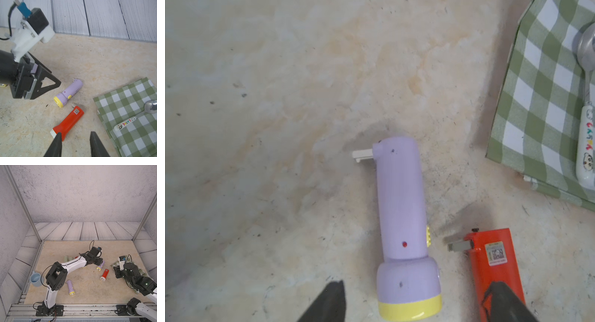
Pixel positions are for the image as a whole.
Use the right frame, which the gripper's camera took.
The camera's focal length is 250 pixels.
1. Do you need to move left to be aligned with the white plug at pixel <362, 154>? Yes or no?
yes
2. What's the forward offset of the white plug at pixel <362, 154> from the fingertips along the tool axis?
0.115 m
